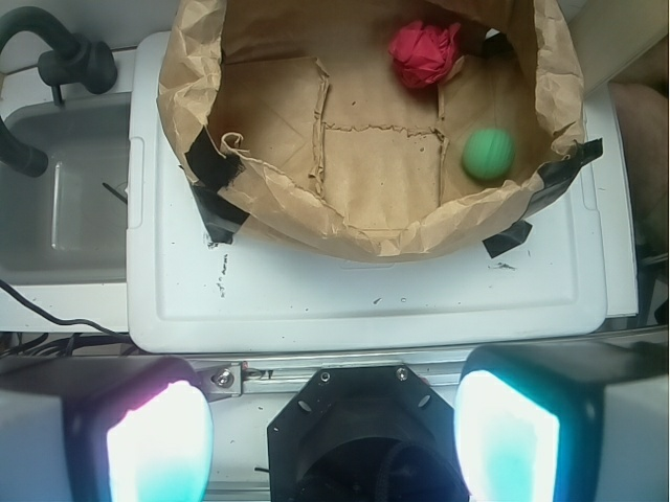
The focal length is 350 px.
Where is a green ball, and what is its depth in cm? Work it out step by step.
Pixel: (489, 154)
Opposite edges: (487, 129), (487, 182)
Apparent size = 182 - 129 = 53 px
True size ≈ 4.6 cm
Distance from the camera = focal length × true size / apparent size = 350 × 4.6 / 53 = 30.4 cm
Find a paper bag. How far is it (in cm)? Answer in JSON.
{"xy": [314, 214], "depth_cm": 18.5}
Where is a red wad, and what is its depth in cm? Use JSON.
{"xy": [423, 53], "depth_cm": 25.5}
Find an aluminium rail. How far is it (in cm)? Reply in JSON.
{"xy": [345, 358], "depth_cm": 29.7}
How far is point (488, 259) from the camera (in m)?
0.30
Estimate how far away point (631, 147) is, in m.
0.31
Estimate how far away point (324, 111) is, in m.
0.31
